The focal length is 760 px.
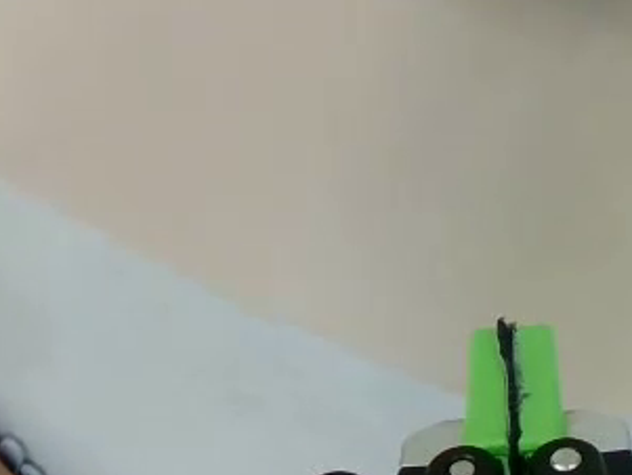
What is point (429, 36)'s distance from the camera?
1.407 ft

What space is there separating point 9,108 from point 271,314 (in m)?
0.259

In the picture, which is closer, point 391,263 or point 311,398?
point 391,263

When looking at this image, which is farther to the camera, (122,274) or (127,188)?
(122,274)

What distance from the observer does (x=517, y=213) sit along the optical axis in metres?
0.473

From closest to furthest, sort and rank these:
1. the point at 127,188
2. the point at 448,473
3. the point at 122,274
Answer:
the point at 448,473 < the point at 127,188 < the point at 122,274

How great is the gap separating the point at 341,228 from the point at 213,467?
1.765 meters

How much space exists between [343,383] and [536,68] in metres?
1.440

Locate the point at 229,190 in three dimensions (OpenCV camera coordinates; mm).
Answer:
(-61, -32, 532)

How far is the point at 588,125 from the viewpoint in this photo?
1.401 ft

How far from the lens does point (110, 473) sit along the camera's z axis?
7.603 feet

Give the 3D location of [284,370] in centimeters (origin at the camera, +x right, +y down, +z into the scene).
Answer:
(-8.0, 32.0, 182.2)

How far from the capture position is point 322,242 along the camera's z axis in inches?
20.93

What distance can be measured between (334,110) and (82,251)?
1.480m

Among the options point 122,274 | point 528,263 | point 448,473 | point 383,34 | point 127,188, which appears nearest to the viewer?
point 448,473

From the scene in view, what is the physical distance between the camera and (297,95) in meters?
0.476

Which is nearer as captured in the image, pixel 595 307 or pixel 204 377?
pixel 595 307

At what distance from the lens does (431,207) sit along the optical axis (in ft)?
1.607

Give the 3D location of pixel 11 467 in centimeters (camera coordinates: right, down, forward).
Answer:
(-110.5, 83.2, 252.1)

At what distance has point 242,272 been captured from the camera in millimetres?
570

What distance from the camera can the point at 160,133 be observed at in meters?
0.525

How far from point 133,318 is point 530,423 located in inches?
72.84

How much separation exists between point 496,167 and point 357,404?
1.422m
